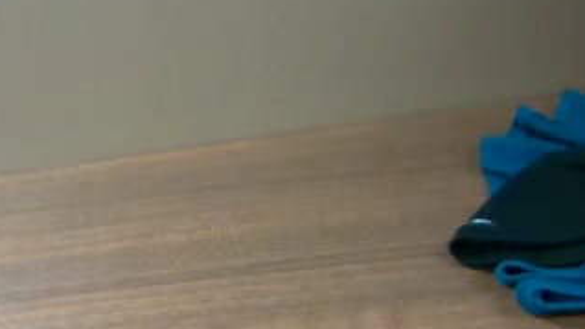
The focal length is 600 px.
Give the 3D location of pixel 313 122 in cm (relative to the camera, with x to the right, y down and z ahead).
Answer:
(2.1, -4.6, 63.9)

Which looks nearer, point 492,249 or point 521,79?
point 492,249

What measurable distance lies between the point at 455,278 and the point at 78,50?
0.410 metres

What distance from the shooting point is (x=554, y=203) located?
0.414 meters

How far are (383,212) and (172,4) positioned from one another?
0.927 ft

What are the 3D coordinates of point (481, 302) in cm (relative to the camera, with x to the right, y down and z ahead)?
(11.4, 8.4, 37.6)

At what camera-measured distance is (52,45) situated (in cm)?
57.1

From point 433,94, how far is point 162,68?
0.928ft

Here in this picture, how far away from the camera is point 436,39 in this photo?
609 mm

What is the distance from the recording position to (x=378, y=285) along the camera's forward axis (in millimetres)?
400

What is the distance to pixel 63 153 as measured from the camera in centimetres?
62.8

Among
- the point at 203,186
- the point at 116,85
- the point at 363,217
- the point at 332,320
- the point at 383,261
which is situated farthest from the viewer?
the point at 116,85

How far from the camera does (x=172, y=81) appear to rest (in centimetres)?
60.2

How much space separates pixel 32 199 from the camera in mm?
571

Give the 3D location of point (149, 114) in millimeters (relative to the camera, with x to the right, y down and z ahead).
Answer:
(-150, -52, 616)

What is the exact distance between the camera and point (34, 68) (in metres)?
0.581

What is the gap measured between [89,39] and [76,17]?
2.4 cm

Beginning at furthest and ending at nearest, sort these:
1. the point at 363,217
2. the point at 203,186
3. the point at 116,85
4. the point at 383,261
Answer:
1. the point at 116,85
2. the point at 203,186
3. the point at 363,217
4. the point at 383,261

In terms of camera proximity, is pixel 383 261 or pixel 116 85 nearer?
pixel 383 261

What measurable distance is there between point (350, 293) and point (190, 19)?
0.319 meters

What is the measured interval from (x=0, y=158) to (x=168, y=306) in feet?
1.095

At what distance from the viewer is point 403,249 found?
0.432 meters

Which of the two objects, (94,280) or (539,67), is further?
(539,67)
